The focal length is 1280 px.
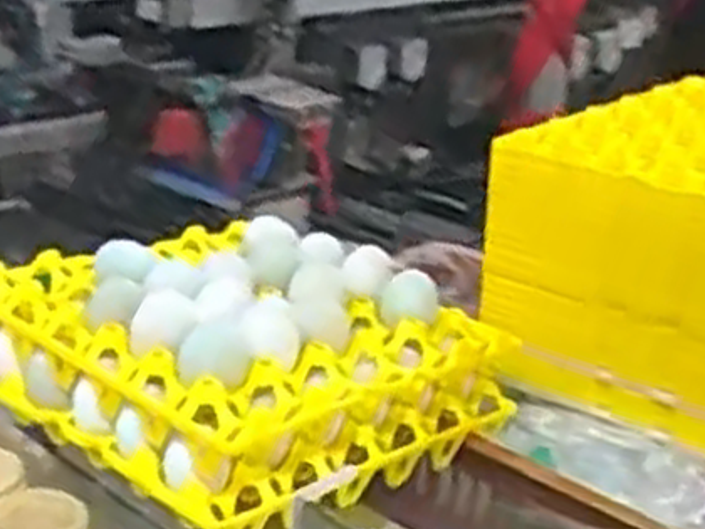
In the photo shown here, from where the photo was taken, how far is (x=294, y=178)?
1.859 meters

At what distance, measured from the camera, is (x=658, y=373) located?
0.861 meters

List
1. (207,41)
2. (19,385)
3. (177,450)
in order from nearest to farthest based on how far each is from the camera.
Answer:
(177,450), (19,385), (207,41)

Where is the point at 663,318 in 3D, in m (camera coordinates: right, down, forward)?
(0.204, 0.035, 0.840)

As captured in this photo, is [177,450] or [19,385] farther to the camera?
[19,385]

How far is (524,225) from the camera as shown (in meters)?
0.899

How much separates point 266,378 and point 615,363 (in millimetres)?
252

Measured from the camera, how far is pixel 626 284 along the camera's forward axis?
0.850 meters

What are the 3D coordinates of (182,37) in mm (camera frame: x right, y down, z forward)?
(-237, -315, 1774)

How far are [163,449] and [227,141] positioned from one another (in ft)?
3.731

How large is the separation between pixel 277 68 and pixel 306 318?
961 millimetres

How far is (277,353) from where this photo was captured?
0.804 meters

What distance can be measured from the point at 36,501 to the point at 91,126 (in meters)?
1.020

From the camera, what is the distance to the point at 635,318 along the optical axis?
855 millimetres

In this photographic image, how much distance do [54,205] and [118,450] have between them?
4.203ft

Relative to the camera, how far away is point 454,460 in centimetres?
89.9

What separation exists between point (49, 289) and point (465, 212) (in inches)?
46.63

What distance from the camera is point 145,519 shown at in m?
0.824

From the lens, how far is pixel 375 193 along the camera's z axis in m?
2.129

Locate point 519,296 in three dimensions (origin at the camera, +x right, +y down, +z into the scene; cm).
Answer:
(12.0, 2.3, 92.3)

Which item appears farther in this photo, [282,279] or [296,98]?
[296,98]

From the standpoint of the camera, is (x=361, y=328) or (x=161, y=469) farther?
(x=361, y=328)

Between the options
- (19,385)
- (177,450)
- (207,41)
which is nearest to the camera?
(177,450)
